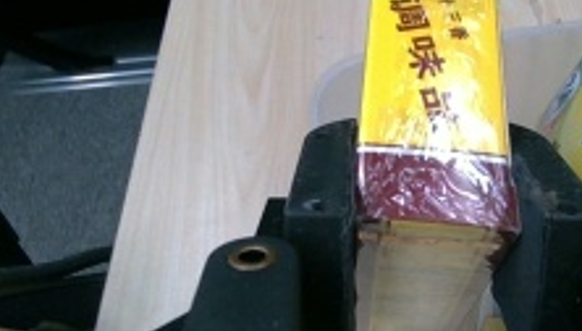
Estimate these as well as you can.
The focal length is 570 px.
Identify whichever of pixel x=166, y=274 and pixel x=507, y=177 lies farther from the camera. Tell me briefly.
pixel x=166, y=274
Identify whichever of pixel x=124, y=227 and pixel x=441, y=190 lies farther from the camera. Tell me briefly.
pixel x=124, y=227
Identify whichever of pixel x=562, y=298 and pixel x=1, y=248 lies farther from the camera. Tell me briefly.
pixel x=1, y=248
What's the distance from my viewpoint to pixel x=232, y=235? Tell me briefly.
Roughly 0.305 meters.
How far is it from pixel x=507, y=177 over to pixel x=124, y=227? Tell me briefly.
~0.270 meters
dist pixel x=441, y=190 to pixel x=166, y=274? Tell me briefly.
That's roughly 0.243 meters.
